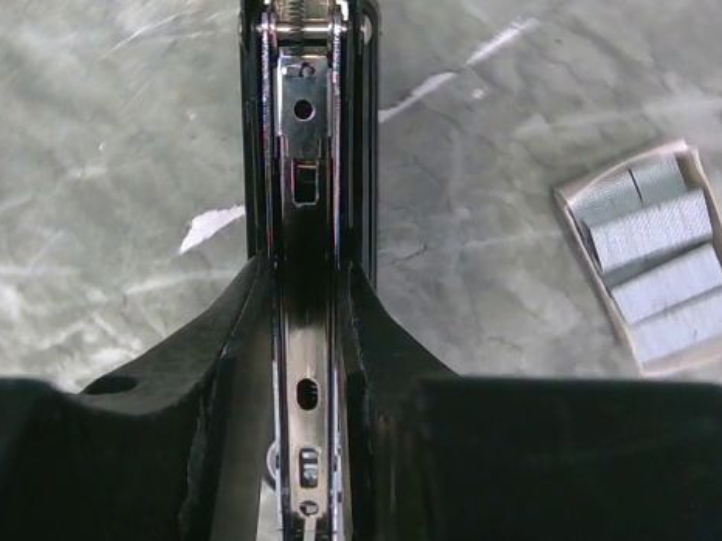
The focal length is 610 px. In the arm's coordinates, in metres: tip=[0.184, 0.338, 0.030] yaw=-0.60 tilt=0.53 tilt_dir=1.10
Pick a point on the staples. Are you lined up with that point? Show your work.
Staples: at (657, 250)
Going straight down, the gripper lands at: (305, 271)
Offset right in the image ≈ 0.086 m
Offset up in the image ≈ 0.004 m
Image right, in the arm's axes = (cos(yaw), sin(yaw)) = (cos(-0.60), sin(-0.60)) = (0.825, -0.565)
Image up, in the arm's axes = (-sin(yaw), cos(yaw)) = (0.565, 0.825)
Move = offset right * image right + offset up * image up = 0.086 * (0.825, -0.565) + 0.004 * (0.565, 0.825) = (0.073, -0.045) m
New position = tip + move = (0.184, 0.338) + (0.073, -0.045) = (0.257, 0.293) m
Distance to move = sqrt(0.073^2 + (-0.045)^2) = 0.086 m
Lined up (within 0.02 m)? 0.086 >= 0.02, so no
